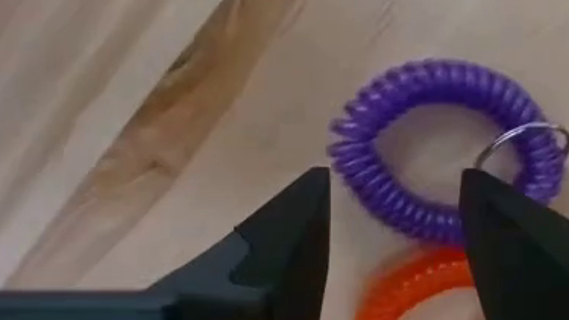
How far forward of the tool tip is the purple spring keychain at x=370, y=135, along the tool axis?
About 0.7 centimeters.
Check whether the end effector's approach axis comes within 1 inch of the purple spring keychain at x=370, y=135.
Yes.
